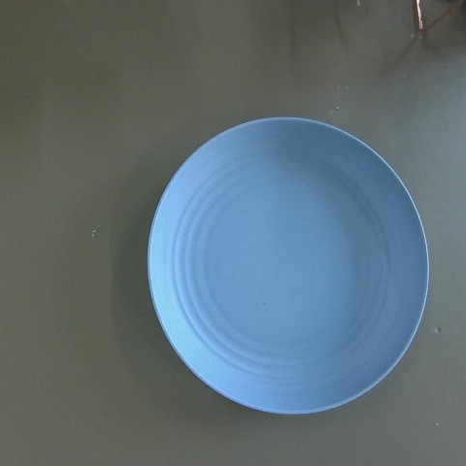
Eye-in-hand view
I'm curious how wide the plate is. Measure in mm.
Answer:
226 millimeters
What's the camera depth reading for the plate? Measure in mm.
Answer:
369 millimeters
